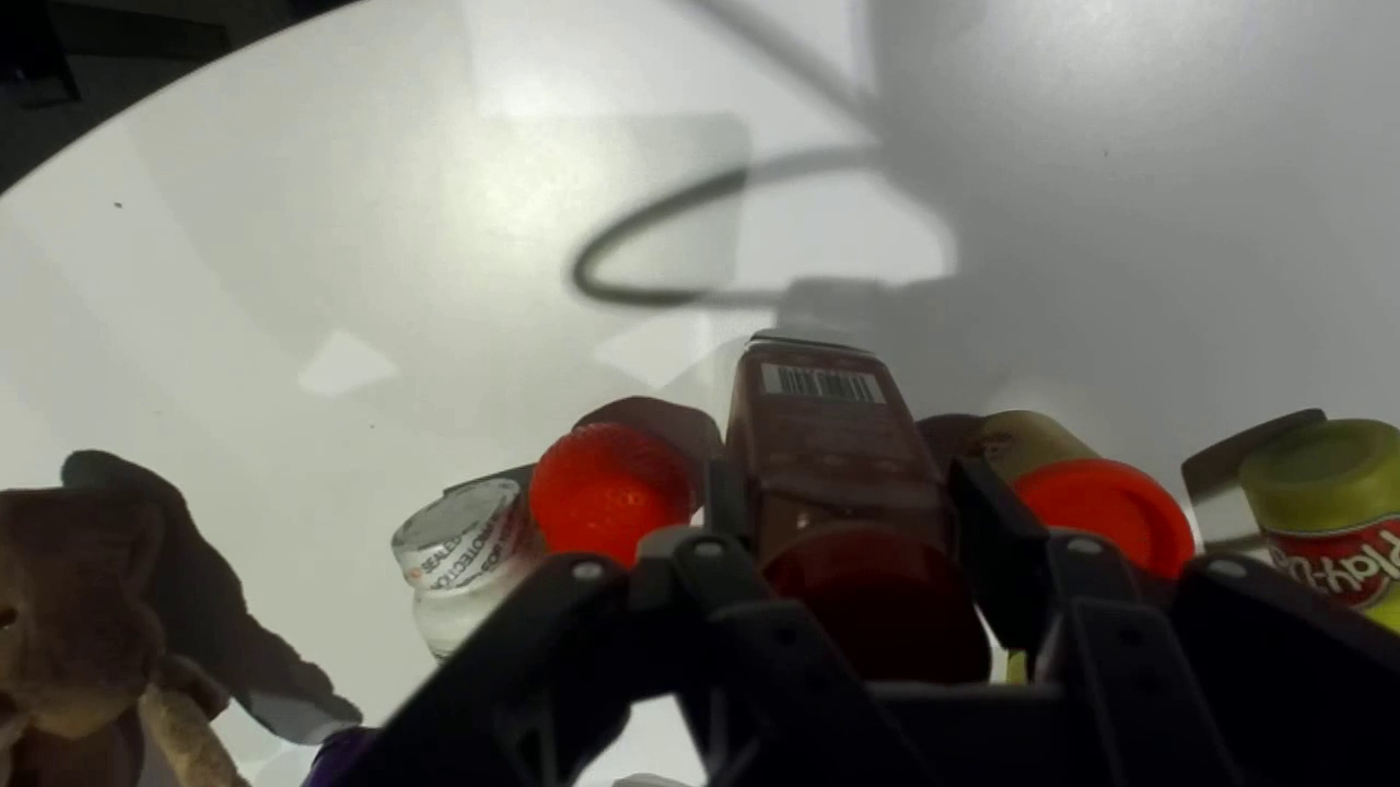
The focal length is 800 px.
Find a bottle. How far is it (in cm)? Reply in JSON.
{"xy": [468, 544], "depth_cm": 21.6}
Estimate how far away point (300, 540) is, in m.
0.269
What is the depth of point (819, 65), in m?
0.206
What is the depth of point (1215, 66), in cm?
19.9
